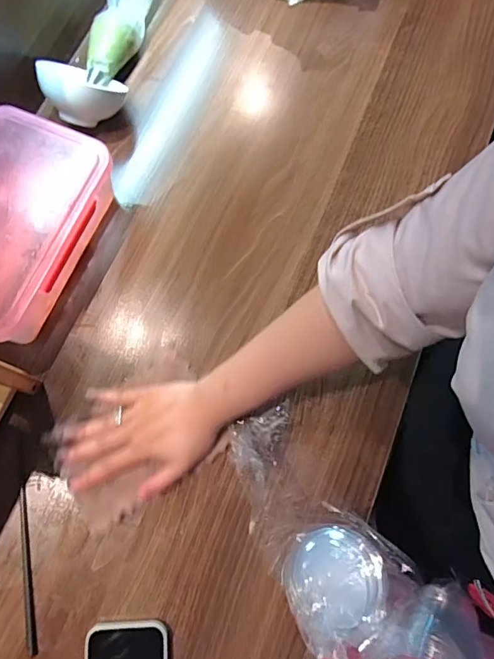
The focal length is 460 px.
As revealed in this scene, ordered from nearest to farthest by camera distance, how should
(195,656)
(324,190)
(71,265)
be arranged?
(195,656) < (71,265) < (324,190)

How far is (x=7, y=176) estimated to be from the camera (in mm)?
507

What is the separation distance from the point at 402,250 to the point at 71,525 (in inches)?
17.45

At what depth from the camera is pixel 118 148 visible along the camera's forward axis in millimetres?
616

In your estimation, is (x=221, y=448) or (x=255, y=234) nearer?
(x=221, y=448)

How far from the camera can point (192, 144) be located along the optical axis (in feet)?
2.06

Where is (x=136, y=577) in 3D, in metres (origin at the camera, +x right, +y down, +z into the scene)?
(-0.120, 0.268, 0.488)

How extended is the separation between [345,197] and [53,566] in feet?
1.85

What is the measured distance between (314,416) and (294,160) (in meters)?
0.34

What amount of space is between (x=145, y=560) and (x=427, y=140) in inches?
25.47

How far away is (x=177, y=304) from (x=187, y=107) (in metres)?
0.30

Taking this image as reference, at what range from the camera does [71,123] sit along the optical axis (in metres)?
0.59

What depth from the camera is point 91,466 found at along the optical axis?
49.5 centimetres

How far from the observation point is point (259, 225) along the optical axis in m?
0.59

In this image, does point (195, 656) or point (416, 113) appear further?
point (416, 113)

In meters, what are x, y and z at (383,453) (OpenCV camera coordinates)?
(0.157, 0.143, 0.533)

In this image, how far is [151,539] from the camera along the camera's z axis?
49.8 cm

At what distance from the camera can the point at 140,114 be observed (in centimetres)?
63.2

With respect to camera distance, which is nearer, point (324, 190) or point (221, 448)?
point (221, 448)

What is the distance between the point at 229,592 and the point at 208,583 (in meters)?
0.02

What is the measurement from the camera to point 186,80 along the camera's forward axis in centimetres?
66.0

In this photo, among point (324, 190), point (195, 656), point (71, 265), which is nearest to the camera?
point (195, 656)

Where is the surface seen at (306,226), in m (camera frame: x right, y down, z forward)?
(0.076, -0.135, 0.601)
